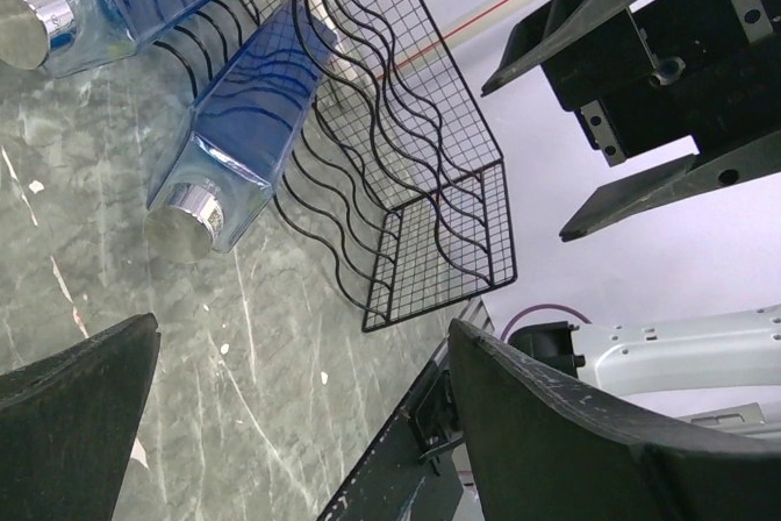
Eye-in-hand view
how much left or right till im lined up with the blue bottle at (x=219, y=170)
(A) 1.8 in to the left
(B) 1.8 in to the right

A

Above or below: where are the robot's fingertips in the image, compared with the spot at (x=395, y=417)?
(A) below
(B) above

B

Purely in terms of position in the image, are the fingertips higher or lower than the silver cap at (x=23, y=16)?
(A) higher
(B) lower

B

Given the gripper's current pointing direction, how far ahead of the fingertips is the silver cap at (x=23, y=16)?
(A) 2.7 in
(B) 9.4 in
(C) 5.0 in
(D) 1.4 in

C

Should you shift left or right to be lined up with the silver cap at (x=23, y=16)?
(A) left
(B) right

A

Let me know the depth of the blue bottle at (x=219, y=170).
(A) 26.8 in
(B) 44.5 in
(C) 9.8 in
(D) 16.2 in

C

